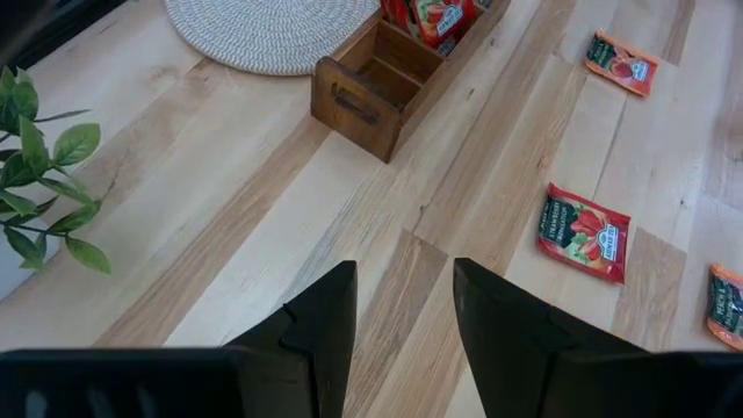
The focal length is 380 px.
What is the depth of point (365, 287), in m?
0.265
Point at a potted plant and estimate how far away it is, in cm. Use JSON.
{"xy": [31, 166], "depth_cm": 17.9}
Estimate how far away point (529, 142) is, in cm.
34.0
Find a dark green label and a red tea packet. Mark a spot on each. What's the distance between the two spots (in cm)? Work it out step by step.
Dark green label: at (723, 303), depth ~ 29.9 cm
Red tea packet: at (582, 238), depth ~ 30.2 cm
Difference across the image ~ 12.5 cm
Depth difference = 30.2 - 29.9 = 0.3 cm
Total distance = sqrt(difference across the image**2 + depth difference**2) = sqrt(12.5**2 + 0.3**2) = 12.5 cm
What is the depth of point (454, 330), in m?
0.263
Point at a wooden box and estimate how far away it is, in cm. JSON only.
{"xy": [375, 63], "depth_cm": 33.5}
